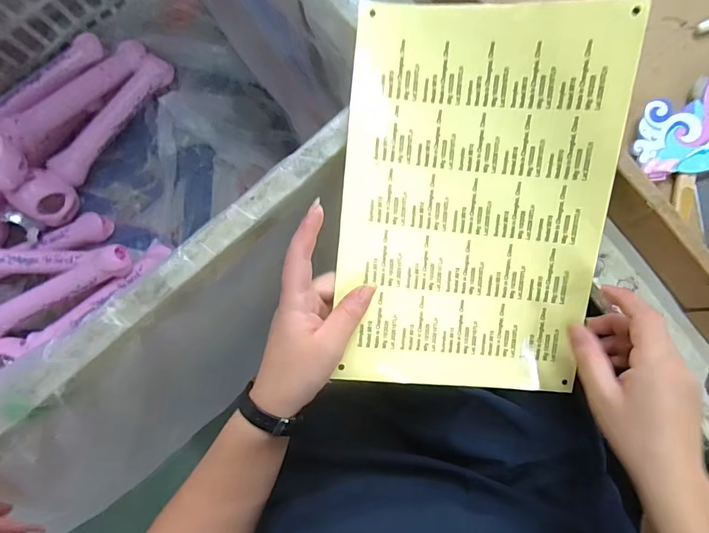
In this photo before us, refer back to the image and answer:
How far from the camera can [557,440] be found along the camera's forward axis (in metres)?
0.36

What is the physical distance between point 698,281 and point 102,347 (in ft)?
1.53

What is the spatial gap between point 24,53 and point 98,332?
0.67m

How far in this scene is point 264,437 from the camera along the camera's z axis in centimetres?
31.2

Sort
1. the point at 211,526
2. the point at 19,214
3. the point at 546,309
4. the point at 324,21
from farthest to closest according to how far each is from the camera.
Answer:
the point at 19,214
the point at 324,21
the point at 546,309
the point at 211,526

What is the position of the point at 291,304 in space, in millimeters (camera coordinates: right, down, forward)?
(-41, 28, 310)

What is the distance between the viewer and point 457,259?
0.35m

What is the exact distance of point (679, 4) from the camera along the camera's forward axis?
37.4cm

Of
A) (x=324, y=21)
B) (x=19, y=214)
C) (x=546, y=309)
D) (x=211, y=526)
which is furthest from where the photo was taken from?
(x=19, y=214)

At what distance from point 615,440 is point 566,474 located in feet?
0.36

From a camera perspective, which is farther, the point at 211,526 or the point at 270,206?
the point at 270,206

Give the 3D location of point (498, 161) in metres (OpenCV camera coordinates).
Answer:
(0.119, -0.084, 0.345)

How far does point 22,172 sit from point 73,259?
0.14 m

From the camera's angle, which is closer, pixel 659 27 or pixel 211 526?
pixel 211 526

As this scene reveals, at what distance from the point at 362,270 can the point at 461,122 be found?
0.14 metres

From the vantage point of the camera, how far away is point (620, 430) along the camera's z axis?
10.40 inches

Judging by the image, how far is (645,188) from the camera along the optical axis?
301 millimetres

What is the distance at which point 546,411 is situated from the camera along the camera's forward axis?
35.5cm

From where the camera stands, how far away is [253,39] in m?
0.68

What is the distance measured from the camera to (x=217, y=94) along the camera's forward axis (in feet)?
2.71

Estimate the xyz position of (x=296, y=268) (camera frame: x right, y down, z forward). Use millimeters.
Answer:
(-38, 3, 310)

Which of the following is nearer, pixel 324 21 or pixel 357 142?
pixel 357 142

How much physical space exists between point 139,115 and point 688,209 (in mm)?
835
